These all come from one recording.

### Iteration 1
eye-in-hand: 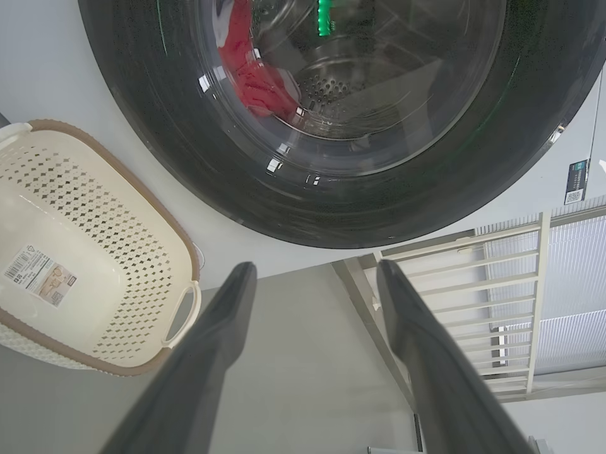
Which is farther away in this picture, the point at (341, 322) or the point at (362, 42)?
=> The point at (341, 322)
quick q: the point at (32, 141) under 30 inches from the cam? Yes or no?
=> Yes

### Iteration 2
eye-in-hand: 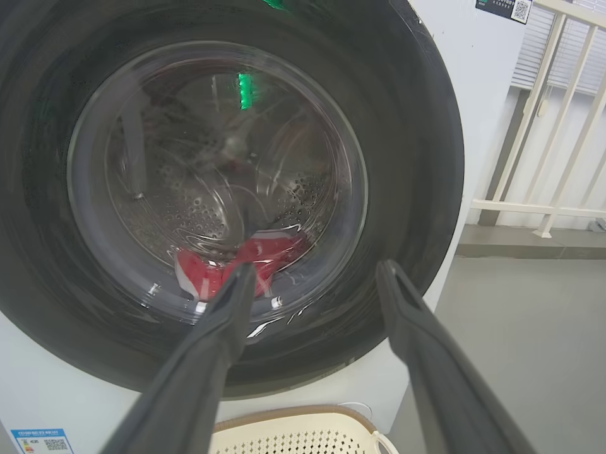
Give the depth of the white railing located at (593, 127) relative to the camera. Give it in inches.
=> 55.1 inches
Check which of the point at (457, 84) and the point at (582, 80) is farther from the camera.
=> The point at (582, 80)
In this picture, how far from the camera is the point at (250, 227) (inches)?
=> 17.6 inches
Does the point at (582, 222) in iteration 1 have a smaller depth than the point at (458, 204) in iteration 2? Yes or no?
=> No
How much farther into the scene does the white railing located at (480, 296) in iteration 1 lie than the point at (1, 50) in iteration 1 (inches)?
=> 58.2 inches
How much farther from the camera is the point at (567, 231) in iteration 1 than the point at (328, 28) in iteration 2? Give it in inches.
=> 52.1 inches
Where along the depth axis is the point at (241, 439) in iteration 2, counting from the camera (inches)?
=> 17.8 inches
